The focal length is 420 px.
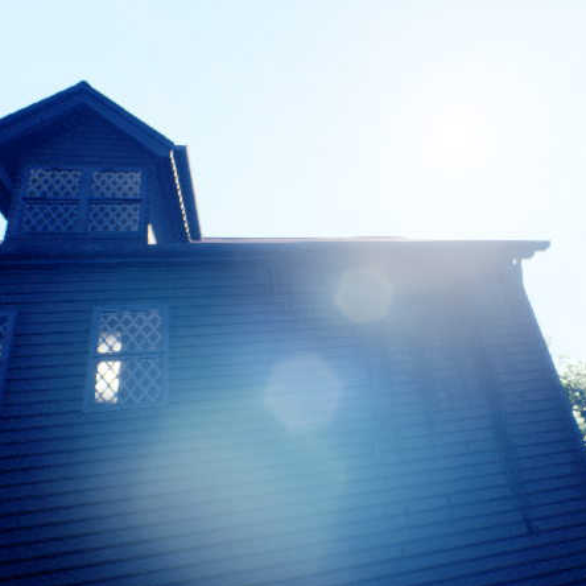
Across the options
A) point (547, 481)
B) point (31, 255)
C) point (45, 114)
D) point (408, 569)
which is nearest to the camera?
point (408, 569)

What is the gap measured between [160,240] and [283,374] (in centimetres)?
400

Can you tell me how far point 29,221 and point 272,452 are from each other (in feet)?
19.5

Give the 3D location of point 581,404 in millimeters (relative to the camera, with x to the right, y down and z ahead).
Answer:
(24703, 9533, 32921)

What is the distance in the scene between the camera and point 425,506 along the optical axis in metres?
5.31

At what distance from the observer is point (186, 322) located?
21.3 feet

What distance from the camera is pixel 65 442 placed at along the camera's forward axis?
548 cm

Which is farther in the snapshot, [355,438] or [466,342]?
[466,342]

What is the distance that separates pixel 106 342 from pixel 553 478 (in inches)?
331

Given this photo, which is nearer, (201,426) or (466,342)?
(201,426)

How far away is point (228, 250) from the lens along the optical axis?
6773 millimetres

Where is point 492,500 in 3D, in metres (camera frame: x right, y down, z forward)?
(2.80, 2.92, 5.39)

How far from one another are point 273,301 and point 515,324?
13.7 ft

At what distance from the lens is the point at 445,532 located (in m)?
5.14

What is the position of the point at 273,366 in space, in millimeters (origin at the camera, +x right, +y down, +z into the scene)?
(-261, 1107, 6234)

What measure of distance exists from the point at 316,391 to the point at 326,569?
230 cm

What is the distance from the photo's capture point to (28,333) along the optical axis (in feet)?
20.4

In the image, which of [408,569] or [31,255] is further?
[31,255]

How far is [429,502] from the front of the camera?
5.34 m

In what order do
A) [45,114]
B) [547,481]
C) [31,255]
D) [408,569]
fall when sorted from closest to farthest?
[408,569] < [547,481] < [31,255] < [45,114]

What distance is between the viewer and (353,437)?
5743mm

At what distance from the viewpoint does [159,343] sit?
672cm

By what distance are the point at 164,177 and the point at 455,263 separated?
18.8 ft
